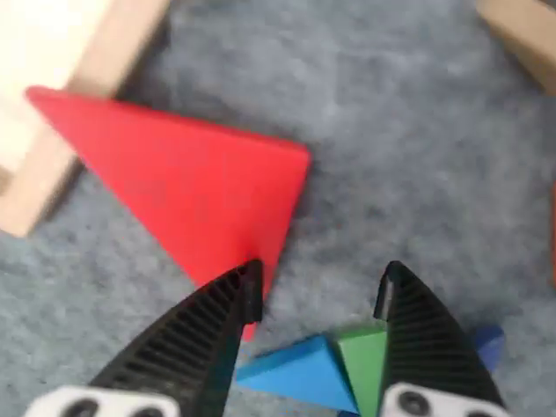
Operator: Estimate the true distance between the point at [404, 230] and the point at [75, 173].
a. 0.07 metres
b. 0.22 metres
c. 0.15 metres
d. 0.10 metres
Robot: d
Operator: I want to know how far the point at [171, 121] is from the point at [400, 57].
a. 0.06 metres
b. 0.12 metres
Robot: a
Operator: how far away is the point at [234, 86] from the camera in this shot
a. 0.11 metres
b. 0.50 metres
c. 0.23 metres
Robot: a
Operator: The point at [171, 121] — depth?
a. 0.07 metres
b. 0.10 metres
Robot: b
Operator: Let me know the depth of the point at [108, 136].
a. 0.06 metres
b. 0.10 metres
c. 0.03 metres
Robot: b
Operator: Please estimate how far the point at [108, 136] lies from the point at [234, 86].
a. 0.03 metres
b. 0.02 metres
c. 0.08 metres
Robot: a
Operator: How far off is the point at [215, 237] from whoever took this picture?
a. 0.34 metres
b. 0.20 metres
c. 0.12 metres
Robot: c
